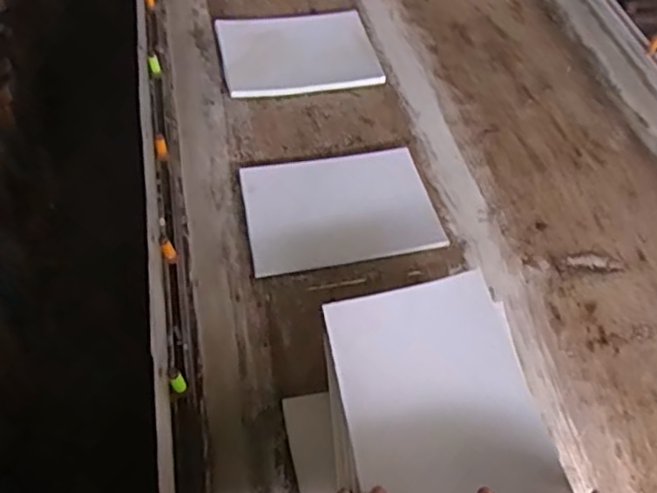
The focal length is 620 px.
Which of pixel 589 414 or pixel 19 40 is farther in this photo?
pixel 19 40

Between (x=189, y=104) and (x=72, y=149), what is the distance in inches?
36.78

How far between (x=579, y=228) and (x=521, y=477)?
425mm

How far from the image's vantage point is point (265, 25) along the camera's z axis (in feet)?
3.749

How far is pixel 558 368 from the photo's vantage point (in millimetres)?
769

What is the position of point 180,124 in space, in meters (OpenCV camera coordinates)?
(-0.229, -0.190, 0.985)

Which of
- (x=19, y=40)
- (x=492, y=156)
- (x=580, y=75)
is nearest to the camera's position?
(x=492, y=156)

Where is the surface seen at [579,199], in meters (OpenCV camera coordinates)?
(0.383, -0.073, 0.930)

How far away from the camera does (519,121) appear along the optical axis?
1021 millimetres

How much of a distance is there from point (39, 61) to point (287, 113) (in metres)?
1.264

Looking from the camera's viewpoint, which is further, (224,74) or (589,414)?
(224,74)

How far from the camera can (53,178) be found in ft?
5.908

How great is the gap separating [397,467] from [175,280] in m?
0.369

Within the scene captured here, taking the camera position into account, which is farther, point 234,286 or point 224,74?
point 224,74

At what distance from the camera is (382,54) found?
3.644ft

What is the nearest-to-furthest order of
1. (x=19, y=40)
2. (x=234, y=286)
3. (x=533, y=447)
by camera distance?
1. (x=533, y=447)
2. (x=234, y=286)
3. (x=19, y=40)

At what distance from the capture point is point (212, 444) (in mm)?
714

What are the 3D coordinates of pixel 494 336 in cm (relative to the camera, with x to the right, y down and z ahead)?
(18.8, 10.2, 69.4)

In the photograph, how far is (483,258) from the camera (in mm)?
869

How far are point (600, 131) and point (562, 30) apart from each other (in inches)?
10.88

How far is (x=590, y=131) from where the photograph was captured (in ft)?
3.324

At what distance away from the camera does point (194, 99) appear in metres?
1.026

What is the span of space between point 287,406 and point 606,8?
3.248 ft
